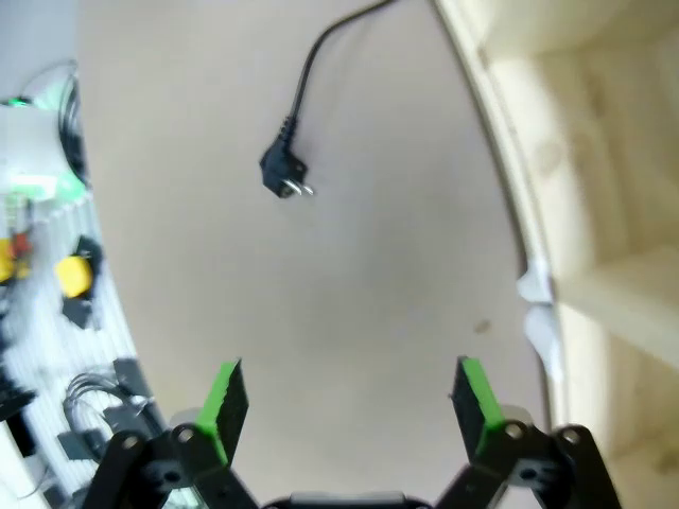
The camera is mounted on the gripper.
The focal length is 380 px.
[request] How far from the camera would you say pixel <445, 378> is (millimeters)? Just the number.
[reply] 342
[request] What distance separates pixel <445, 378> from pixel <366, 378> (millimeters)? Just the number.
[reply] 74
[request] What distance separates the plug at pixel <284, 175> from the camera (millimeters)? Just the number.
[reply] 311
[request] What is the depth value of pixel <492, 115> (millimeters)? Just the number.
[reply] 271
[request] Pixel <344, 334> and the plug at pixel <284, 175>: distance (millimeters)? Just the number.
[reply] 151
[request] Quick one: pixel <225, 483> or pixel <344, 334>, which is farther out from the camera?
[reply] pixel <344, 334>
